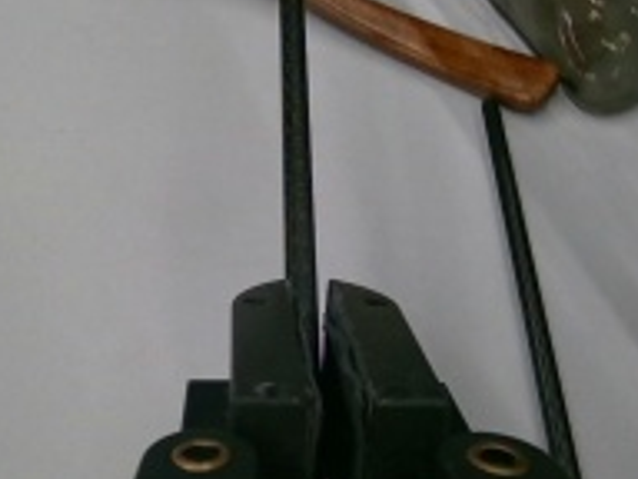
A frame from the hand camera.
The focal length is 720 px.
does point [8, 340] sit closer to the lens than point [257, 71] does Yes
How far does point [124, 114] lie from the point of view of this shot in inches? Approximately 8.2 inches
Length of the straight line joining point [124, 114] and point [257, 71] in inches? Approximately 1.6 inches
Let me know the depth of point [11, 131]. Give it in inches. Approximately 8.2 inches
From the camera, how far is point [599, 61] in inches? Approximately 7.6 inches
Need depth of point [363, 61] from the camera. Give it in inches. Approximately 8.5 inches
